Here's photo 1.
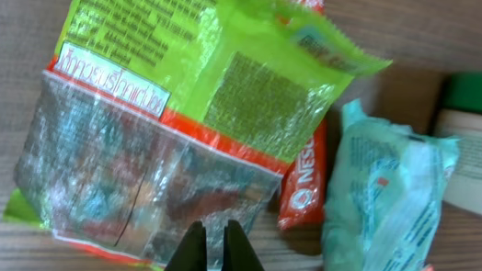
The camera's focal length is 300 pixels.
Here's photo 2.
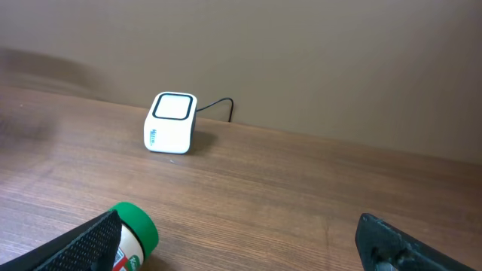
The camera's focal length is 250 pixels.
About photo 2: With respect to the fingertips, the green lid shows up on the left side of the frame.
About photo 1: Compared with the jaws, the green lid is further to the right in the image.
